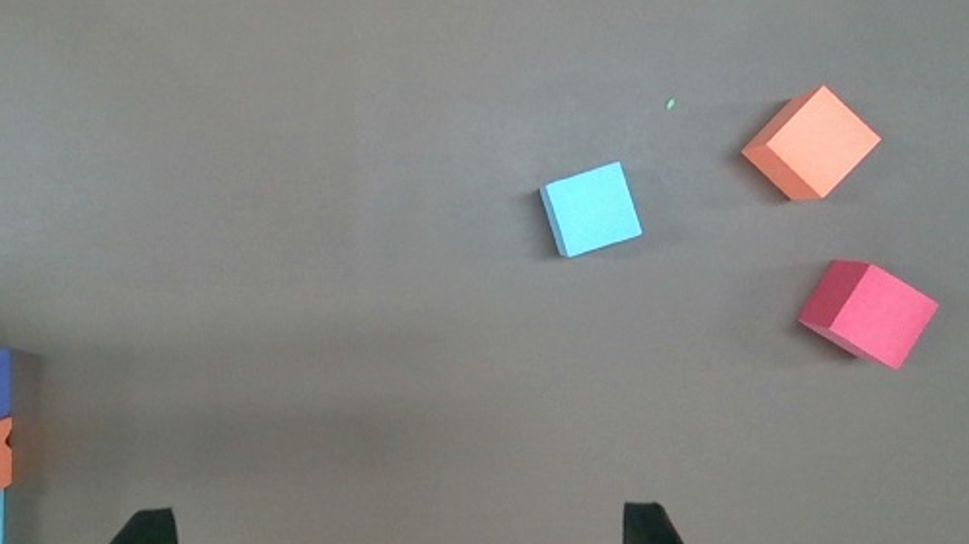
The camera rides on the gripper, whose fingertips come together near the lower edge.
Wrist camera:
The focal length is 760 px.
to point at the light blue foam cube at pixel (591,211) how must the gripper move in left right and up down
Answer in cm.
right by 12.0 centimeters, up by 3.8 centimeters
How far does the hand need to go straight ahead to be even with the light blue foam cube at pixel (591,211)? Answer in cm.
40.9 centimeters
